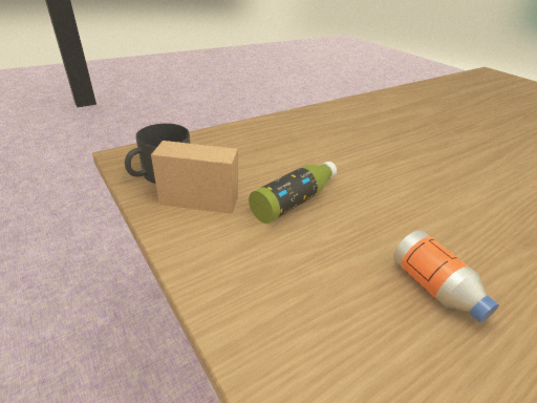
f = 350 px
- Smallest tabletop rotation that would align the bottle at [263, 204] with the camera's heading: 43 degrees
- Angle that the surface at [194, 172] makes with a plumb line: 0 degrees
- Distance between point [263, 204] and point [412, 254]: 0.22 m
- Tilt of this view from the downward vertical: 53 degrees
